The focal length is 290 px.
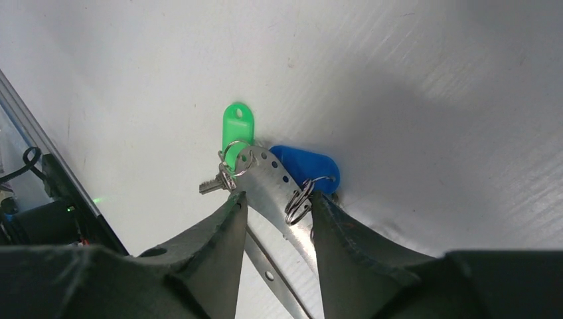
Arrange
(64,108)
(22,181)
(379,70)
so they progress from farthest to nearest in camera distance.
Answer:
(22,181), (64,108), (379,70)

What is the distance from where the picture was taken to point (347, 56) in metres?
0.132

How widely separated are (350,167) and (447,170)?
1.73 inches

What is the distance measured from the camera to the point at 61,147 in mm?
373

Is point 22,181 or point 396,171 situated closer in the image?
point 396,171

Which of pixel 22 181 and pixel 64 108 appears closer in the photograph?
pixel 64 108

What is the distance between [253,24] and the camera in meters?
0.156

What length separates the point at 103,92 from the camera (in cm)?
27.0

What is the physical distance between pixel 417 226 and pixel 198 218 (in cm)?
16.9

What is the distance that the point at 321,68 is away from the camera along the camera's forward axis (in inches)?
5.55

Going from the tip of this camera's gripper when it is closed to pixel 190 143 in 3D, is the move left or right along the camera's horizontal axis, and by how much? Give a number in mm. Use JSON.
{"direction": "left", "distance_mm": 68}

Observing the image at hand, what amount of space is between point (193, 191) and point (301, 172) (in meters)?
0.108

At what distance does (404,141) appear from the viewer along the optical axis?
0.128 metres

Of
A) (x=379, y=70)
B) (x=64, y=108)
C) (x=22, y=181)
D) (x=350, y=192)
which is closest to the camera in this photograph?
(x=379, y=70)

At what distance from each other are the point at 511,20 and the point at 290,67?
0.091 meters

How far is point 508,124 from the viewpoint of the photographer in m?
0.105

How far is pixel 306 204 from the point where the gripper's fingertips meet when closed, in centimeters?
2.3

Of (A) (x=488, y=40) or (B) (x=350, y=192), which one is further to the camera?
(B) (x=350, y=192)

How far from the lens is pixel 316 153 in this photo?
0.511ft

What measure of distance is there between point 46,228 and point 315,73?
0.408 meters

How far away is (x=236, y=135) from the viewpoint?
18.1 centimetres

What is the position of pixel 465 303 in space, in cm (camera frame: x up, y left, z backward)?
(-1.5, -1.9, -3.0)

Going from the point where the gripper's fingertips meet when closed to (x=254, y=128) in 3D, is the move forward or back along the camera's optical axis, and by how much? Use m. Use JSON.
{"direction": "forward", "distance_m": 0.026}

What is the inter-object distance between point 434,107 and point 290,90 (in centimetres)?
7.1

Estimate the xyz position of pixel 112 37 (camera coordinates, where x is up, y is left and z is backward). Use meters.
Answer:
(0.103, 0.141, -0.236)

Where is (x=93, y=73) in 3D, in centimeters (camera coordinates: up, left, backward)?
(8.4, 17.9, -27.0)

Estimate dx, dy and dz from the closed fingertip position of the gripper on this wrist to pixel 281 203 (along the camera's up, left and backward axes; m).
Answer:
(-0.007, -0.001, -0.023)
